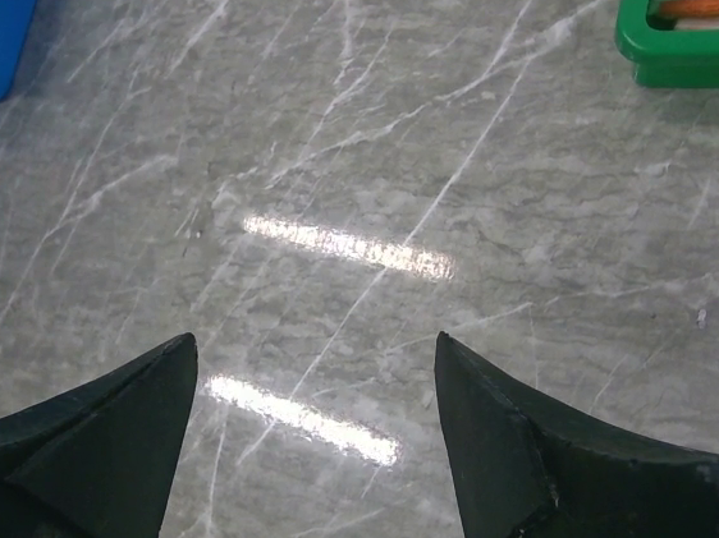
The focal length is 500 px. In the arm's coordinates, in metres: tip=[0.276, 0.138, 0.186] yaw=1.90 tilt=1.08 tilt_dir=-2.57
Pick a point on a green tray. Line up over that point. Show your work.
Green tray: at (672, 58)
Going straight down, the gripper lands at: (441, 355)
Offset right in the image ≈ 0.122 m
Offset up in the image ≈ 0.135 m
Image right, in the arm's axes = (cos(yaw), sin(yaw)) = (cos(1.90), sin(1.90)) = (-0.323, 0.946)
Image up, in the arm's axes = (-sin(yaw), cos(yaw)) = (-0.946, -0.323)
Move = offset right × image right + offset up × image up = 0.122 × (-0.323, 0.946) + 0.135 × (-0.946, -0.323) = (-0.167, 0.072) m
New position = tip + move = (0.276, 0.138) + (-0.167, 0.072) = (0.109, 0.210) m
Distance to move = √((-0.167)² + 0.072²) = 0.182 m
Lined up to begin with (within 0.02 m)? 0.182 ≥ 0.02, so no
